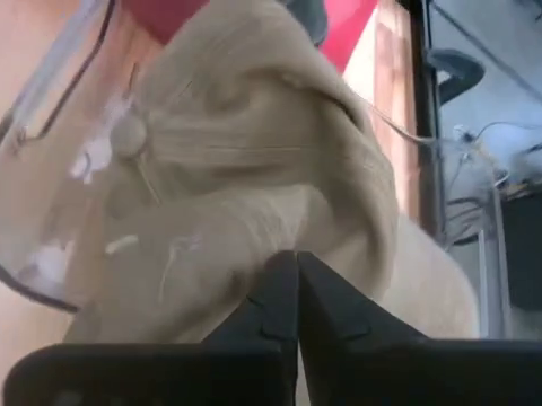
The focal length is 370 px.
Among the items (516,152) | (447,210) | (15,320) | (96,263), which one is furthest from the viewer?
(516,152)

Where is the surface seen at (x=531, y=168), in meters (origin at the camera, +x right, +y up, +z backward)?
(1.983, 0.263, -2.812)

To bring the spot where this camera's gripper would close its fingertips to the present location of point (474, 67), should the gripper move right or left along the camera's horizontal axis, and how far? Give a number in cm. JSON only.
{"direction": "right", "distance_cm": 25.0}

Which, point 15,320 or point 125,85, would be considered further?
point 125,85

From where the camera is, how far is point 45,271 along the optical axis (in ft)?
0.604

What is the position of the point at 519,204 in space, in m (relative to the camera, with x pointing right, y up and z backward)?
(1.455, -0.010, -2.155)

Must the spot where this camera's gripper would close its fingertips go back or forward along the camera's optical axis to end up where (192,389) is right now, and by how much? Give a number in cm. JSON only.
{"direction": "back", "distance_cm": 7.4}

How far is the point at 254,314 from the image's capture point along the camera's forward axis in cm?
6.7

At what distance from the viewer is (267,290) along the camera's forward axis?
3.03 inches

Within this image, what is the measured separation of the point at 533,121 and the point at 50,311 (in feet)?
12.446

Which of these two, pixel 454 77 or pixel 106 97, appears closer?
pixel 106 97

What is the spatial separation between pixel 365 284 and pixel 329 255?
1.6 cm

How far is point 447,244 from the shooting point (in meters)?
0.371

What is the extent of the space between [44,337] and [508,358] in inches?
7.94

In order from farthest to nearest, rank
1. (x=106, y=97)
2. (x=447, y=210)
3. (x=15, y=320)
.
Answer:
(x=447, y=210) > (x=106, y=97) > (x=15, y=320)

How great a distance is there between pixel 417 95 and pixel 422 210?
15.7 cm

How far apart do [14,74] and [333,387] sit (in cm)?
23.2

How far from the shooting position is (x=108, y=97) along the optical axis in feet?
0.750

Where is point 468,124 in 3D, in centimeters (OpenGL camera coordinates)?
(131.2, 52.3, -245.7)

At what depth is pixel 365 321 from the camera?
65mm

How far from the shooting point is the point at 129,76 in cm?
24.1

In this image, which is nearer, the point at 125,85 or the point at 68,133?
the point at 68,133

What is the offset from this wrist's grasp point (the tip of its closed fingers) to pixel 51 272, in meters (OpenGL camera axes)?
(-0.122, -0.017, -0.076)

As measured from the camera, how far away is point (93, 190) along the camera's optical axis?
0.683ft

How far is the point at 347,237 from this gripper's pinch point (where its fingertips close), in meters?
0.025

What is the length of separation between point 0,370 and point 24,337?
0.052 ft

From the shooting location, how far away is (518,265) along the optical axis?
2026 mm
